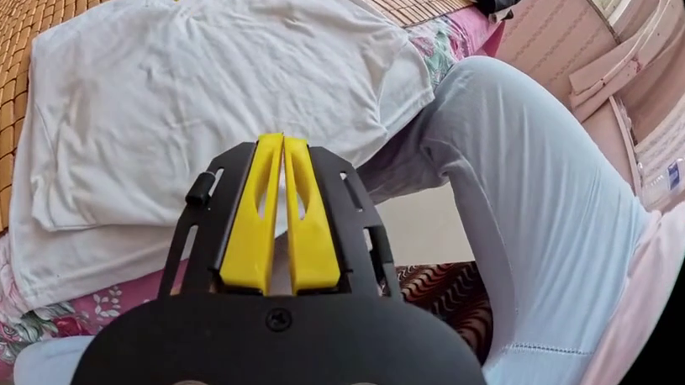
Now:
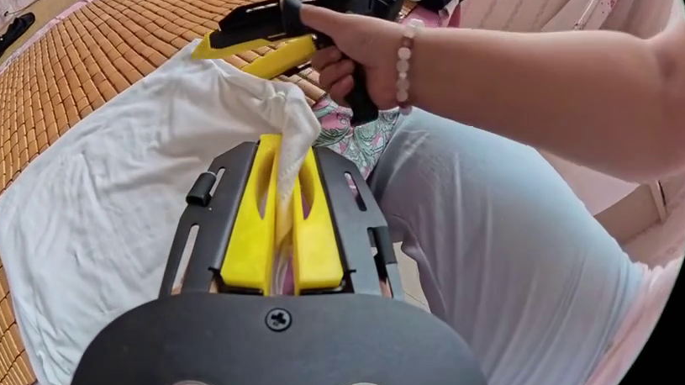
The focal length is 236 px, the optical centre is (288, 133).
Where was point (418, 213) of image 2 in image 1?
[467, 126]
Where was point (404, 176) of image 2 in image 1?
[455, 103]
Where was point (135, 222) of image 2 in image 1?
[233, 55]
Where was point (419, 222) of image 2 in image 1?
[468, 132]
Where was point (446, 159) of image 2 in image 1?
[492, 90]
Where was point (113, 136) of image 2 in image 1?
out of view
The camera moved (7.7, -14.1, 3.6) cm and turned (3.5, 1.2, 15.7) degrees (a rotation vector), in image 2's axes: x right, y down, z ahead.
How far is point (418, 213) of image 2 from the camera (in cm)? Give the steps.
Match in image 1: (467, 126)
Lens distortion: too large to triangulate
Depth: about 22.3 cm
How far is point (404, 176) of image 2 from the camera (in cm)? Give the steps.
Match in image 1: (455, 103)
Lens distortion: too large to triangulate
Depth: about 25.3 cm
